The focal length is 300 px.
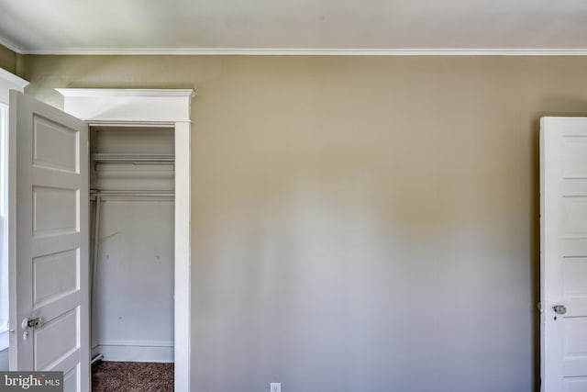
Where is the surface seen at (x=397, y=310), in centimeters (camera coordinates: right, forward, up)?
(73, 210, -81)

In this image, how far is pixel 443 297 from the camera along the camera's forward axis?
2.10 metres

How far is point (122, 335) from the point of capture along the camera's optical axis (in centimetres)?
294

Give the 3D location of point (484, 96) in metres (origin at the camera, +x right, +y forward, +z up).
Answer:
(1.36, 2.12, 0.71)

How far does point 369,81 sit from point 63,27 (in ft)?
6.56

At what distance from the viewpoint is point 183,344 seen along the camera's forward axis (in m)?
2.07

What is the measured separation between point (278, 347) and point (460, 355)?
4.21 ft

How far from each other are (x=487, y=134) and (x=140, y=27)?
242cm

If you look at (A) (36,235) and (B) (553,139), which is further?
(B) (553,139)

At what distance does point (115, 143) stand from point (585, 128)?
12.4ft

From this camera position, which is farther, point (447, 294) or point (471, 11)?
point (447, 294)

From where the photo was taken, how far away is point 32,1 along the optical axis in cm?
161

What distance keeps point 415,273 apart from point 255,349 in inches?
49.1

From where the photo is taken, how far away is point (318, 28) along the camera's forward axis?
184cm

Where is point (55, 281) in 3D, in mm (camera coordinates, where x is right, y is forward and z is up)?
(-1427, 1783, -511)

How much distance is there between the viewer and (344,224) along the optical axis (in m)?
2.11

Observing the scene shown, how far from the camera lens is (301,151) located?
212 cm

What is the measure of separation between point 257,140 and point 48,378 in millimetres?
1881

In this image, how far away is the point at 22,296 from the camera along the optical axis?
1.52m

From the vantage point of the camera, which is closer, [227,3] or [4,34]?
[227,3]

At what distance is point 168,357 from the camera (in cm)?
293
